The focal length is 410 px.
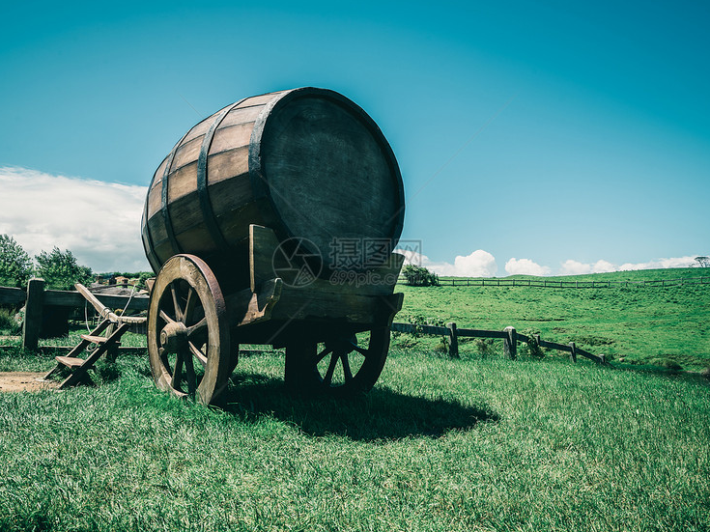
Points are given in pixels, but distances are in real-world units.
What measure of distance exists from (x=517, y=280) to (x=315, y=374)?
56.1 metres

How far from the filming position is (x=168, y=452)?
270 centimetres

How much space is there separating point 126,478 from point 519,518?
215cm

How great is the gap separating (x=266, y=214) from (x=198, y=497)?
1958 millimetres

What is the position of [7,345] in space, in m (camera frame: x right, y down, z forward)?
(-5.84, 1.32, 6.79)

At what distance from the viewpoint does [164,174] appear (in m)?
3.87

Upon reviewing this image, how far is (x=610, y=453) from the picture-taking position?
317cm

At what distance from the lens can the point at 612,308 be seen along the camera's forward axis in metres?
32.3

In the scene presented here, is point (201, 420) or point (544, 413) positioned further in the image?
point (544, 413)

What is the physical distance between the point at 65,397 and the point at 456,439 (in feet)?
12.1

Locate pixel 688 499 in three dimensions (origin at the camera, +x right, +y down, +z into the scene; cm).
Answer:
(194, 136, 244)

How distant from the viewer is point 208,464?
2.53 meters

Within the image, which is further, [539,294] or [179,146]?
[539,294]

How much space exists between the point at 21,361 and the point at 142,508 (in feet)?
18.7

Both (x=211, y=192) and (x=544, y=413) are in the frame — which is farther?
(x=544, y=413)

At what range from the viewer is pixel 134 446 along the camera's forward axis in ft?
9.04

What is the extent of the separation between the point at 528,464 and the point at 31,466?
10.2ft

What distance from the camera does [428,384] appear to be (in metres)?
5.65

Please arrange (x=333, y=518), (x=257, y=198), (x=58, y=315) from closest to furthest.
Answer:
1. (x=333, y=518)
2. (x=257, y=198)
3. (x=58, y=315)

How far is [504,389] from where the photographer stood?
18.0 ft

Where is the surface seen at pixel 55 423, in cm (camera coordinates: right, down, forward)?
(-227, 119, 308)

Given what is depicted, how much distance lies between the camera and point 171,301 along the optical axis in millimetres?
4312

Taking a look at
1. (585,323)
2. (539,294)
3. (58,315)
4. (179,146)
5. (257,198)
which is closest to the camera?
(257,198)
